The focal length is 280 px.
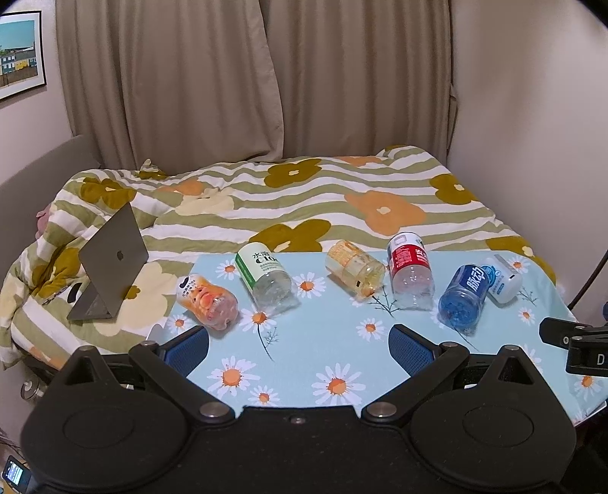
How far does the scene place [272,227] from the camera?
93.1 centimetres

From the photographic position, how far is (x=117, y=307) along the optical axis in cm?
65.3

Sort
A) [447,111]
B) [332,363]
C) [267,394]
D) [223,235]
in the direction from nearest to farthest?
[267,394] → [332,363] → [223,235] → [447,111]

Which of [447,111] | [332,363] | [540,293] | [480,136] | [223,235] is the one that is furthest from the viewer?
[447,111]

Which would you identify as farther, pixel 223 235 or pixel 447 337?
pixel 223 235

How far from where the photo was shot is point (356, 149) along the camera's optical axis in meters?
1.506

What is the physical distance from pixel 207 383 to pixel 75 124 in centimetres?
178.5

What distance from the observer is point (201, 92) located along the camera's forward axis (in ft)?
3.944

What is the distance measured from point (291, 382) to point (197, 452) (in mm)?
298

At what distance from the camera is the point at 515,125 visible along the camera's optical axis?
78.8 centimetres

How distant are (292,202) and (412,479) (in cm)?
103.0

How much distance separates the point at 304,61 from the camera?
1.175 meters

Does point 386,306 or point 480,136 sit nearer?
point 386,306

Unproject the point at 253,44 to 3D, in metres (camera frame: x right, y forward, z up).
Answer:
(-0.205, 1.007, 1.008)

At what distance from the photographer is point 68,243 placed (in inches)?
31.38

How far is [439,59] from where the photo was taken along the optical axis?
1.065 metres

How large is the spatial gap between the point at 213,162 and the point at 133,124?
563 mm

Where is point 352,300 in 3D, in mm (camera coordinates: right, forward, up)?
(83, 424, -57)

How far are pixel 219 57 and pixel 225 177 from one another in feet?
2.042

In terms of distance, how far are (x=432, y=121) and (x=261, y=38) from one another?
1.018 metres

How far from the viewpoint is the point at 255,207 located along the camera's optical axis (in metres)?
1.054

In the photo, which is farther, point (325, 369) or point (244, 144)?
point (244, 144)

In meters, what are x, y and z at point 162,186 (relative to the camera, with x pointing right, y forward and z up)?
(-0.665, 1.241, 0.378)
